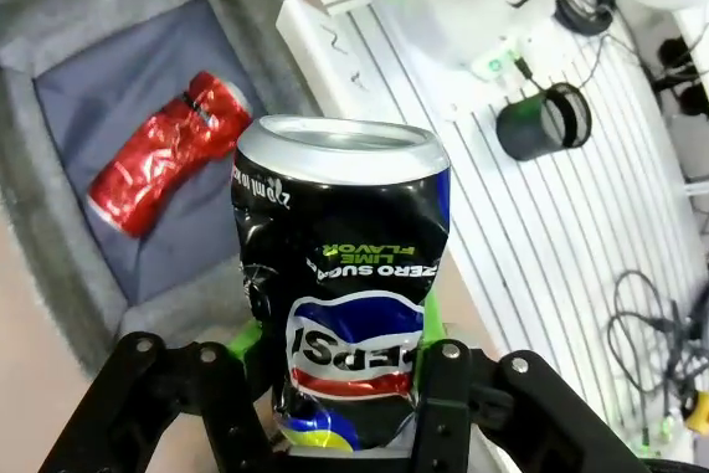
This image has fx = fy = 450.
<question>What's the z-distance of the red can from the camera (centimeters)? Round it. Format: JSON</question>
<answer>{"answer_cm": 29}</answer>
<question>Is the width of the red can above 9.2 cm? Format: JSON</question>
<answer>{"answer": false}</answer>
